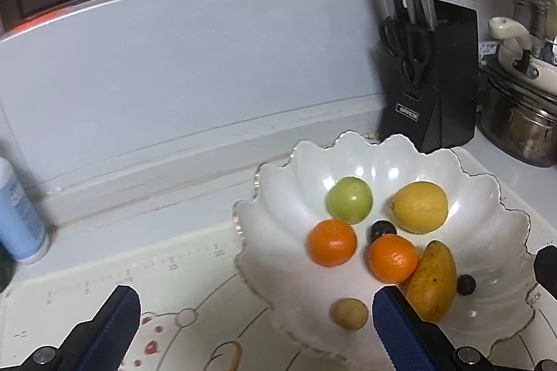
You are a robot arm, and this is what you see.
Determine the physical width of the orange at (331, 243). (Unit: centimeters) -> 4.6
I'd like the distance from the camera to the white scalloped bowl at (484, 234). (Unit: centimeters) -> 28.1
Need depth of the orange at (331, 243) from the camera. (Unit: centimeters) -> 28.2
